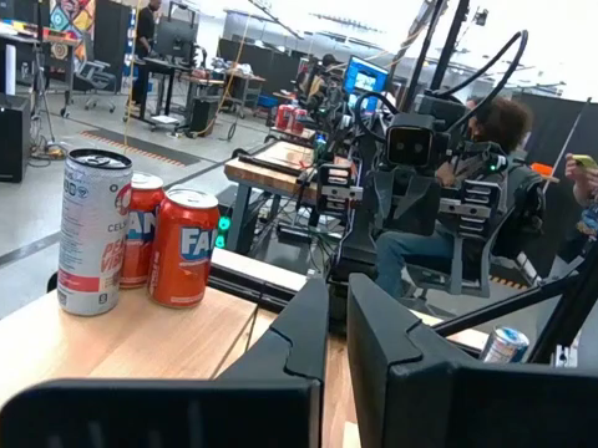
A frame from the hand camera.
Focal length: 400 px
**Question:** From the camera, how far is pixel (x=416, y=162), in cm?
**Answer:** 42.0cm

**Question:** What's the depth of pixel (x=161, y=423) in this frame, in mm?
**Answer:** 36mm

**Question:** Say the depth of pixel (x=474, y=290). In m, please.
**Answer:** 1.868m

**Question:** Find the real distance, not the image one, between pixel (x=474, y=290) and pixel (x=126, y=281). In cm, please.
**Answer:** 176.2cm

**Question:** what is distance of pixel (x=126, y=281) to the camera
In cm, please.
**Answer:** 43.3cm

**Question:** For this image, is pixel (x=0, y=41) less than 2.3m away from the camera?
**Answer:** no

